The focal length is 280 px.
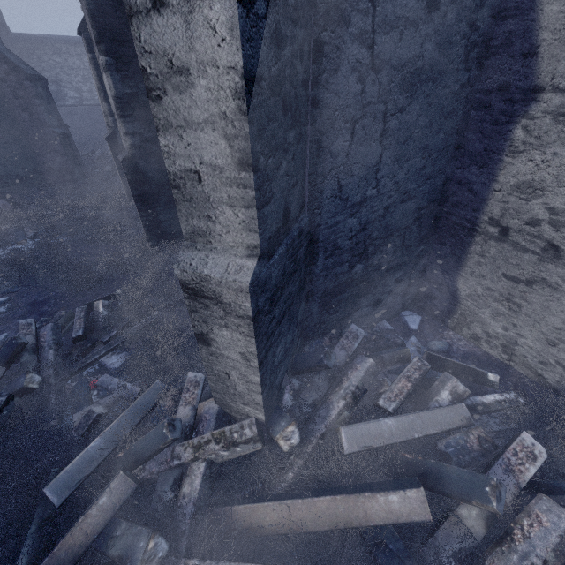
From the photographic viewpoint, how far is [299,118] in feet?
7.24

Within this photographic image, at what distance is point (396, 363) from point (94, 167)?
16469 mm

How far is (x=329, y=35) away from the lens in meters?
2.18

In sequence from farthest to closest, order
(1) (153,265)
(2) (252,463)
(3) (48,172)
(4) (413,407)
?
(3) (48,172)
(1) (153,265)
(4) (413,407)
(2) (252,463)

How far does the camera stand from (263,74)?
1.53m

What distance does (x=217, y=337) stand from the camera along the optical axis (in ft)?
7.47

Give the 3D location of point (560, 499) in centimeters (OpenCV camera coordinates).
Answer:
(236, 184, 240)

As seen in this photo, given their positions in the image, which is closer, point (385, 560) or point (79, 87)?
point (385, 560)

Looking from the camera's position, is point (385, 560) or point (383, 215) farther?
point (383, 215)

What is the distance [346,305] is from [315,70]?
2.74m

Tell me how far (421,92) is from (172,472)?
14.8 ft

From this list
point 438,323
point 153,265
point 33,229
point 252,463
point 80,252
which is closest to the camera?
point 252,463

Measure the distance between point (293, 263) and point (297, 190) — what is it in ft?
2.16

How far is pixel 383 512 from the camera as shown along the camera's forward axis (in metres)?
2.15

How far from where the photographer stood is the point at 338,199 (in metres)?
3.01

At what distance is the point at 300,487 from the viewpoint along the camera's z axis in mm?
2512

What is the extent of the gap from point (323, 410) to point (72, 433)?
2.78 metres

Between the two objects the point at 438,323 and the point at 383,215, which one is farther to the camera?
the point at 438,323

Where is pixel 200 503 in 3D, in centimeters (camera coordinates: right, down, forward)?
(-71, 192, 245)

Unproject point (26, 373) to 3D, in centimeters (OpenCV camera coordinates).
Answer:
(-308, 110, 339)

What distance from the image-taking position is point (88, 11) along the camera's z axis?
432cm

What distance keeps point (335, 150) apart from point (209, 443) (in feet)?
9.92

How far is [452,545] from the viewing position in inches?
85.7
